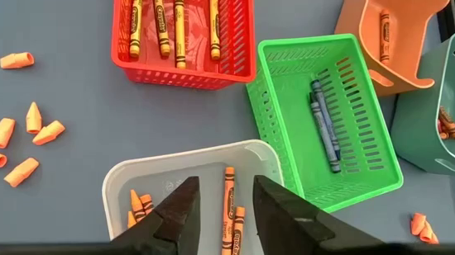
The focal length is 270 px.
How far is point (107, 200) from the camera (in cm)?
16.8
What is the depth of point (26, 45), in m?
0.23
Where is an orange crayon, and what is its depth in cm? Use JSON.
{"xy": [138, 210], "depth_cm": 22.3}
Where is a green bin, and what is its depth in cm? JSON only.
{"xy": [298, 60], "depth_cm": 26.9}
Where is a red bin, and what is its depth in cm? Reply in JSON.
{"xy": [210, 74], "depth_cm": 20.8}
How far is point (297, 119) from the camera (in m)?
0.29
